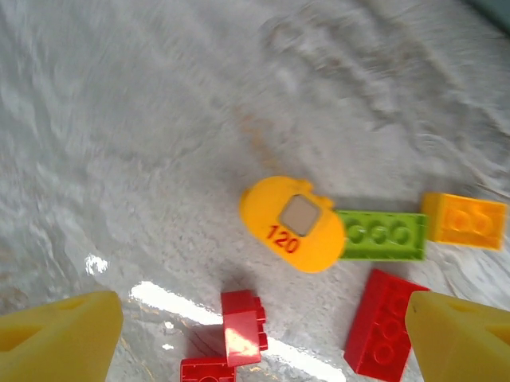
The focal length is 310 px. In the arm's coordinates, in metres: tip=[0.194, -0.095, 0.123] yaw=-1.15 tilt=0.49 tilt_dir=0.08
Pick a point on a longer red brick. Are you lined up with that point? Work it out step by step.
Longer red brick: at (384, 323)
Where the gripper would land: (233, 249)
Gap right in the picture ≈ 0.092 m
Gap up in the picture ≈ -0.046 m
Picture right, in the arm's axes = (cos(yaw), sin(yaw)) = (cos(-1.15), sin(-1.15)) = (0.408, -0.913)
Picture up, in the arm's axes = (-sin(yaw), cos(yaw)) = (0.913, 0.408)
Move = gap right × picture right + gap up × picture up = 0.092 × (0.408, -0.913) + (-0.046) × (0.913, 0.408) = (-0.004, -0.103) m
Target = tip + move = (0.194, -0.095) + (-0.004, -0.103) = (0.190, -0.198) m
Length of the move = √((-0.004)² + (-0.103)²) = 0.103 m
Lined up (within 0.02 m)? 0.103 ≥ 0.02, so no
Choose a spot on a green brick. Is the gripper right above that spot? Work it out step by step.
Green brick: at (382, 235)
Where the gripper would land: (233, 249)
Gap right in the picture ≈ 0.096 m
Gap up in the picture ≈ 0.007 m
Picture right, in the arm's axes = (cos(yaw), sin(yaw)) = (cos(-1.15), sin(-1.15)) = (0.408, -0.913)
Picture up, in the arm's axes = (-sin(yaw), cos(yaw)) = (0.913, 0.408)
Move = gap right × picture right + gap up × picture up = 0.096 × (0.408, -0.913) + 0.007 × (0.913, 0.408) = (0.046, -0.085) m
Target = tip + move = (0.194, -0.095) + (0.046, -0.085) = (0.240, -0.180) m
Length of the move = √(0.046² + (-0.085)²) = 0.097 m
Lined up (within 0.02 m)? 0.097 ≥ 0.02, so no
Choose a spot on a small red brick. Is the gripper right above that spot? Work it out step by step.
Small red brick: at (243, 322)
Where the gripper would land: (233, 249)
Gap right in the picture ≈ 0.003 m
Gap up in the picture ≈ -0.035 m
Picture right, in the arm's axes = (cos(yaw), sin(yaw)) = (cos(-1.15), sin(-1.15)) = (0.408, -0.913)
Picture up, in the arm's axes = (-sin(yaw), cos(yaw)) = (0.913, 0.408)
Move = gap right × picture right + gap up × picture up = 0.003 × (0.408, -0.913) + (-0.035) × (0.913, 0.408) = (-0.031, -0.017) m
Target = tip + move = (0.194, -0.095) + (-0.031, -0.017) = (0.163, -0.112) m
Length of the move = √((-0.031)² + (-0.017)²) = 0.035 m
Lined up (within 0.02 m)? 0.035 ≥ 0.02, so no
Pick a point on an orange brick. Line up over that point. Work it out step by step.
Orange brick: at (464, 220)
Where the gripper would land: (233, 249)
Gap right in the picture ≈ 0.147 m
Gap up in the picture ≈ 0.017 m
Picture right, in the arm's axes = (cos(yaw), sin(yaw)) = (cos(-1.15), sin(-1.15)) = (0.408, -0.913)
Picture up, in the arm's axes = (-sin(yaw), cos(yaw)) = (0.913, 0.408)
Move = gap right × picture right + gap up × picture up = 0.147 × (0.408, -0.913) + 0.017 × (0.913, 0.408) = (0.075, -0.127) m
Target = tip + move = (0.194, -0.095) + (0.075, -0.127) = (0.269, -0.222) m
Length of the move = √(0.075² + (-0.127)²) = 0.147 m
Already lined up (within 0.02 m)? 0.147 ≥ 0.02, so no
